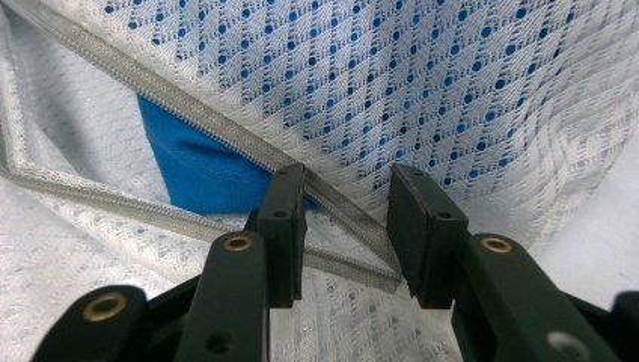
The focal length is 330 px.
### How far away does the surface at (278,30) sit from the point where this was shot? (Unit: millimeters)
113 mm

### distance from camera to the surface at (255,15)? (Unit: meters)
0.112 m

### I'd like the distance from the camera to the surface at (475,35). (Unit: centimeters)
10.3 cm

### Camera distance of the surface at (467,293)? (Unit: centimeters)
7.0 cm

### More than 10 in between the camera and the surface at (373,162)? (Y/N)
N

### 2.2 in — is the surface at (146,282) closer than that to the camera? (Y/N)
N

